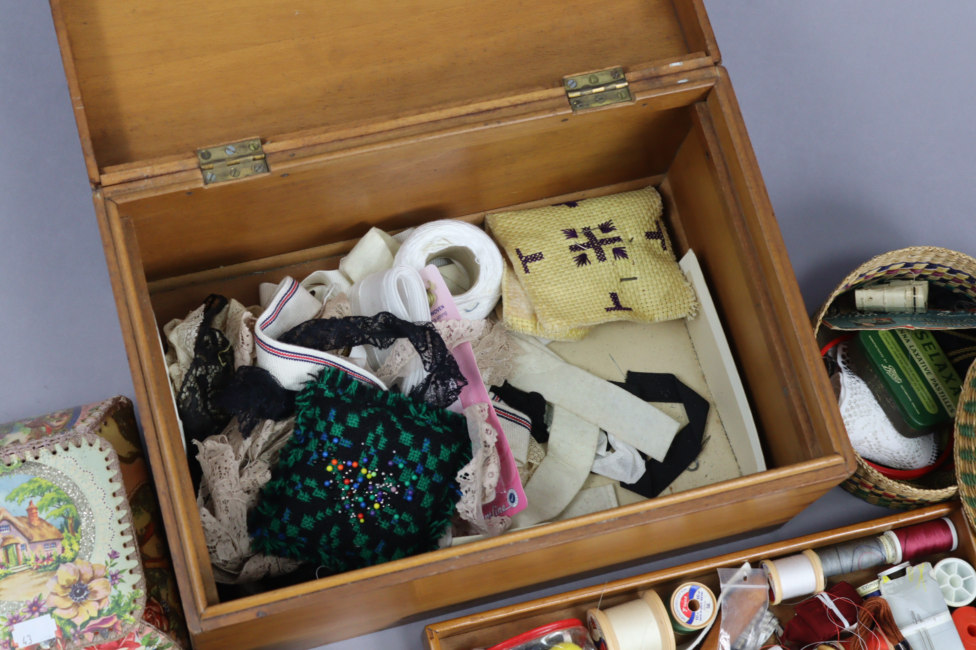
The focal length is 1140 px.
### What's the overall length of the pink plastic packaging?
Roughly 0.162 meters.

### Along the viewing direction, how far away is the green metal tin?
I'd say 0.746 meters.

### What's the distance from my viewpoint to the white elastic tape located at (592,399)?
Looks like 0.752 meters.

